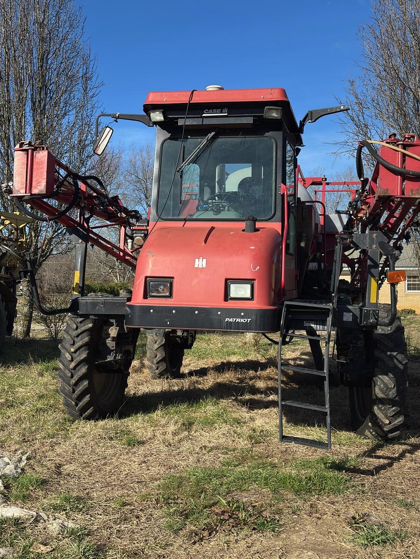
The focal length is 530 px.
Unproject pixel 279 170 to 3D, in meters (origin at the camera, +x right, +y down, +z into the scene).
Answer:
(0.65, -1.03, 5.03)

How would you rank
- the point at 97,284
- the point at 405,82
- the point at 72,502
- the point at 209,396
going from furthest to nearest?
the point at 97,284 → the point at 405,82 → the point at 209,396 → the point at 72,502

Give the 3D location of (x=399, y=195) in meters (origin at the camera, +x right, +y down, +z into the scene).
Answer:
(1.73, -0.77, 4.83)

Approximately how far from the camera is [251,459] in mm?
4547

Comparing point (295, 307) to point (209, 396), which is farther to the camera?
point (209, 396)

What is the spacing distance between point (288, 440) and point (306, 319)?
0.99 m

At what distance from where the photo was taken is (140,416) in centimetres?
554

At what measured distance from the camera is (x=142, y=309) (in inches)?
179

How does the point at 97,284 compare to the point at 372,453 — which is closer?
the point at 372,453

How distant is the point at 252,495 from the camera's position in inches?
150

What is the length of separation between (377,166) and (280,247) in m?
1.36

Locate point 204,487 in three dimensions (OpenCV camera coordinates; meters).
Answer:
(-0.04, 1.50, 3.87)

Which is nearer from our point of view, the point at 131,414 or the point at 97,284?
the point at 131,414

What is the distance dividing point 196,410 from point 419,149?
3507mm

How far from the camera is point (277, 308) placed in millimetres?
4412

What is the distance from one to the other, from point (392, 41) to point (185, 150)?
7.88 metres

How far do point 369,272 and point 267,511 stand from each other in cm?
237

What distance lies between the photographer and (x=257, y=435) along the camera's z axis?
512 cm

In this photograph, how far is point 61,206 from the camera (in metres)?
6.11

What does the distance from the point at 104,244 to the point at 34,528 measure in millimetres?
3299

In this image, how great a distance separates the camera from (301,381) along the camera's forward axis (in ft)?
26.3

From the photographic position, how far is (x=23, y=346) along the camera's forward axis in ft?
33.5

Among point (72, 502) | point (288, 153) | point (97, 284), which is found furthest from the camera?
point (97, 284)
